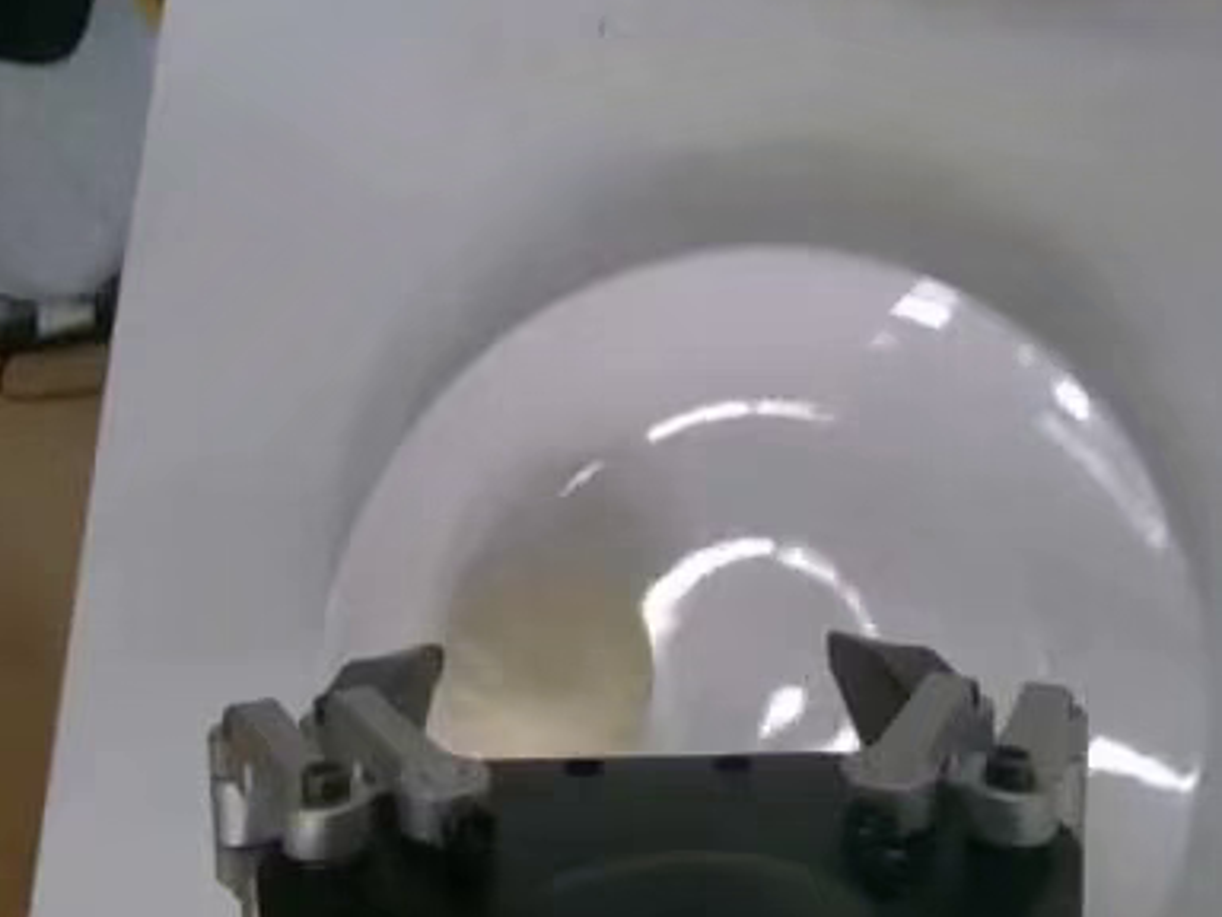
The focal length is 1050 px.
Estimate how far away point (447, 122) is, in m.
0.39
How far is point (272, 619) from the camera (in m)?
0.38
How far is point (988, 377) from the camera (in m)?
0.38
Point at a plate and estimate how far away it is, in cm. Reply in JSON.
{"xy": [765, 453], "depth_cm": 38.9}
